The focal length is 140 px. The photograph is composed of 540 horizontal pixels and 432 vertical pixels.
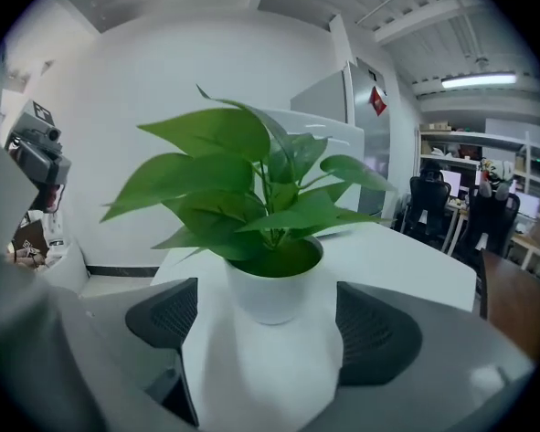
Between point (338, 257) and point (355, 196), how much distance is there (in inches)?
6.01

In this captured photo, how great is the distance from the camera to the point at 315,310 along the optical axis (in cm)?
13.8

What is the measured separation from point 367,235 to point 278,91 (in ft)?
3.965

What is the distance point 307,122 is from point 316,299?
27.1 centimetres

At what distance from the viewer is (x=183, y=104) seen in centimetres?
73.1

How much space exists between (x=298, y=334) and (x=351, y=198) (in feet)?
0.936

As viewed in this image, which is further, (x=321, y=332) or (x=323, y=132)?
(x=323, y=132)

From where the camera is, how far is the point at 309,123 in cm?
21.2

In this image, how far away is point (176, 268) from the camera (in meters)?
0.201

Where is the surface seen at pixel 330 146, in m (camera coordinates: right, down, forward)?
(0.114, -0.131, 0.236)

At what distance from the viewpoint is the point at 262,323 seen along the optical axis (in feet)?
0.407

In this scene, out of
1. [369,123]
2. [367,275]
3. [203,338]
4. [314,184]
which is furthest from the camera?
[369,123]

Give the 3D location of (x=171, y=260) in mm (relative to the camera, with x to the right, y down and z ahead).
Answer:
(-184, 84, 219)

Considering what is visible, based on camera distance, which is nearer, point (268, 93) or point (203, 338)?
point (203, 338)

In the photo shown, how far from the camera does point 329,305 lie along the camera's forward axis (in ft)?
0.469

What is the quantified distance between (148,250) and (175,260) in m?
1.141

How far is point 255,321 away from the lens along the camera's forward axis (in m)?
0.126

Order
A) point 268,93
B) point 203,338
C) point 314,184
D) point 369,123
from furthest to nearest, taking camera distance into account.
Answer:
point 268,93 > point 369,123 > point 314,184 > point 203,338

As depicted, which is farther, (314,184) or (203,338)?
(314,184)

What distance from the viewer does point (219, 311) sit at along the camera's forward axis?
13.4 cm

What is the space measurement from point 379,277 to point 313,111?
91.7 cm

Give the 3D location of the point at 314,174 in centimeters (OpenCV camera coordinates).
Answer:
(8.1, -7.5, 24.1)

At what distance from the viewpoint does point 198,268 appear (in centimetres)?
20.5
